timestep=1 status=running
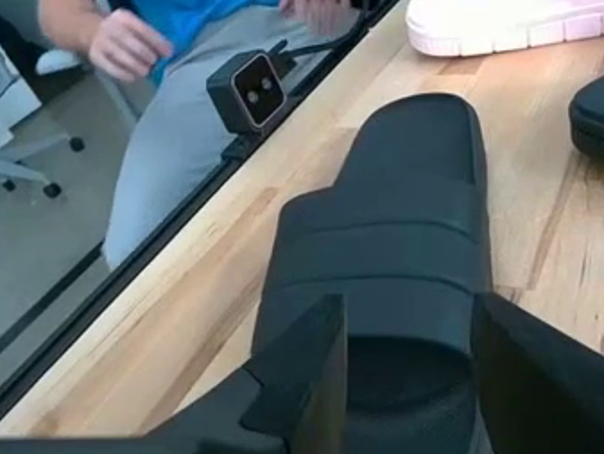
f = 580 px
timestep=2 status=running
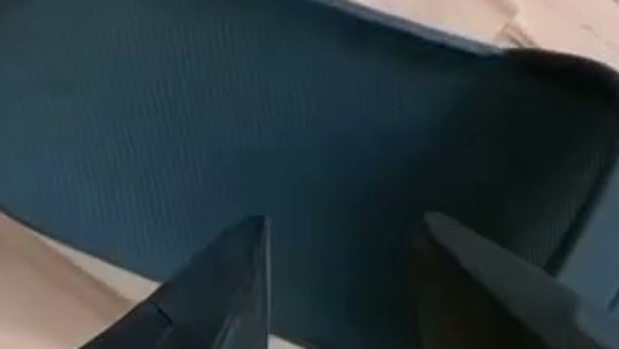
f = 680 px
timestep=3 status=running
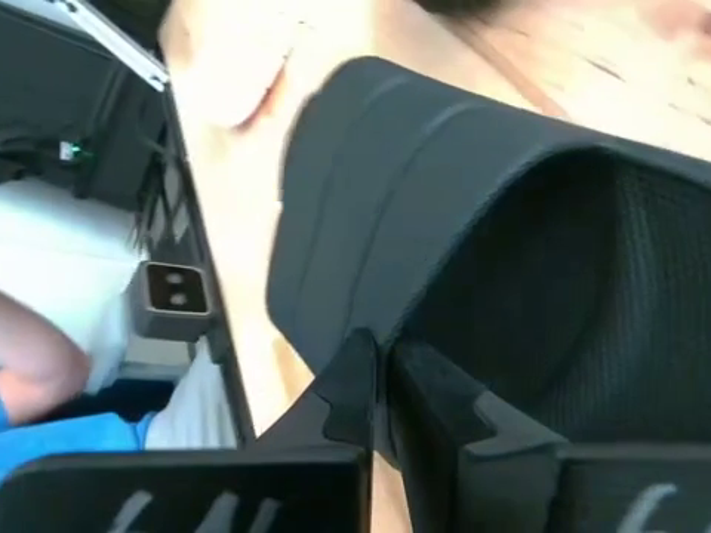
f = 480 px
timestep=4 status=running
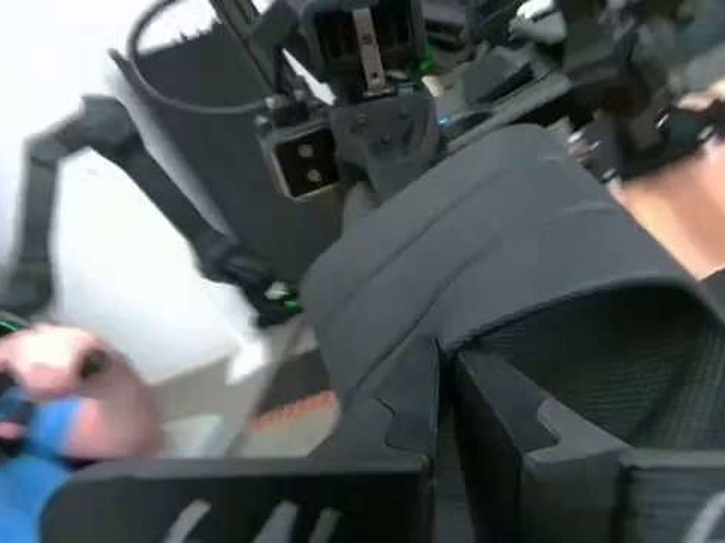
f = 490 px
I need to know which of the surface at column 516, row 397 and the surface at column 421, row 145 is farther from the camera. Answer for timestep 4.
As for the surface at column 516, row 397 and the surface at column 421, row 145, the farther away is the surface at column 421, row 145.
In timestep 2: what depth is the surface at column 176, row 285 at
The surface at column 176, row 285 appears at a camera distance of 7.8 cm.
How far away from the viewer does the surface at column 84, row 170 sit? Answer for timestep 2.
The z-distance from the camera to the surface at column 84, row 170 is 17.0 cm.
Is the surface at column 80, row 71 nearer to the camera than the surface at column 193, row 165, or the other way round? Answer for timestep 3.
Of the surface at column 193, row 165 and the surface at column 80, row 71, nearest the camera position is the surface at column 193, row 165.
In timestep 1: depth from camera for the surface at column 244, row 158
The depth of the surface at column 244, row 158 is 42.1 cm.
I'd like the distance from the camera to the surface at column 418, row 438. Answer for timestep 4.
The depth of the surface at column 418, row 438 is 6.2 cm.
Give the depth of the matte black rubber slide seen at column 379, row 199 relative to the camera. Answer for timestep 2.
The image puts the matte black rubber slide seen at column 379, row 199 at a depth of 18.5 cm.
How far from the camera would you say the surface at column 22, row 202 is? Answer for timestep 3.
Seen from the camera, the surface at column 22, row 202 lies at a depth of 268.3 cm.
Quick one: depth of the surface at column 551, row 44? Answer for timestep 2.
From the look of it, the surface at column 551, row 44 is 19.6 cm from the camera.
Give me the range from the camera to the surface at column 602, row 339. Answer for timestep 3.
The camera's distance to the surface at column 602, row 339 comes out to 13.1 cm.
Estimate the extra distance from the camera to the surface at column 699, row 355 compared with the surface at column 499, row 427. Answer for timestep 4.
Behind the surface at column 499, row 427, at a greater camera distance, sits the surface at column 699, row 355, by 6.0 cm.
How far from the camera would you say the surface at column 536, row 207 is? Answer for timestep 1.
Looking through the camera, the surface at column 536, row 207 is about 27.9 cm away.
